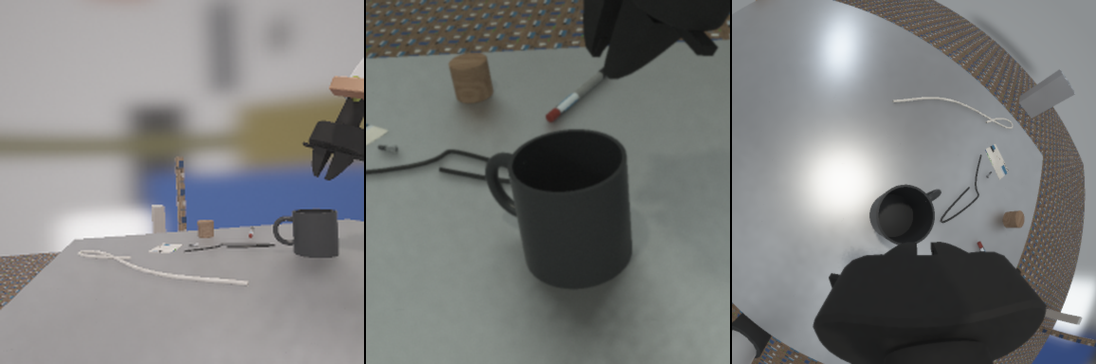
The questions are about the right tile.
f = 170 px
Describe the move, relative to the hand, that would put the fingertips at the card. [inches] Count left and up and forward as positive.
-8.3, 2.8, 10.6
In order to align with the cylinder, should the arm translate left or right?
right
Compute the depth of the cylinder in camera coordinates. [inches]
13.2
